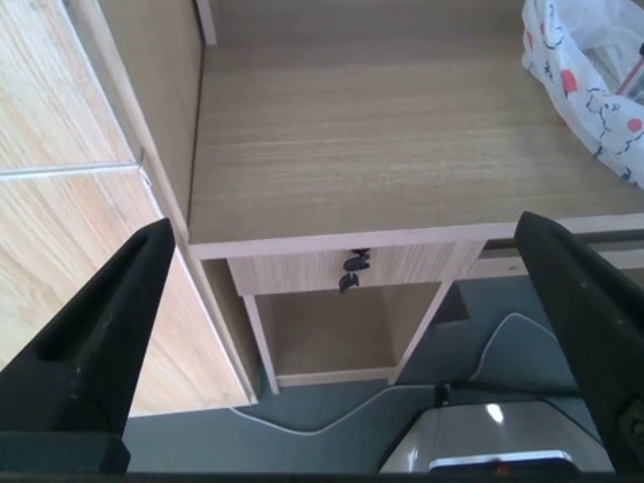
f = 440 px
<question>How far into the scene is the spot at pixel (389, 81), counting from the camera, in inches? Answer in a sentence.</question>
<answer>The range from the camera to the spot at pixel (389, 81) is 22.5 inches.</answer>
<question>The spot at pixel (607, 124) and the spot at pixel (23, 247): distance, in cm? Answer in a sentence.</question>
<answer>Taking depth into account, the spot at pixel (607, 124) and the spot at pixel (23, 247) are 55.0 centimetres apart.</answer>
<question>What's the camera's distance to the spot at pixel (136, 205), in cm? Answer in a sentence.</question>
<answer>The camera sees the spot at pixel (136, 205) at a depth of 37.1 centimetres.</answer>
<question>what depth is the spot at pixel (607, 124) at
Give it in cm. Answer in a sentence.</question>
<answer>In camera coordinates, the spot at pixel (607, 124) has a depth of 41.8 centimetres.</answer>
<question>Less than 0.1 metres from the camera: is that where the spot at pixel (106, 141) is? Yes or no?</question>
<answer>no</answer>
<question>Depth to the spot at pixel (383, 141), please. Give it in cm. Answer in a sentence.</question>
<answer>Along the camera's viewing axis, the spot at pixel (383, 141) is 51.0 centimetres out.</answer>
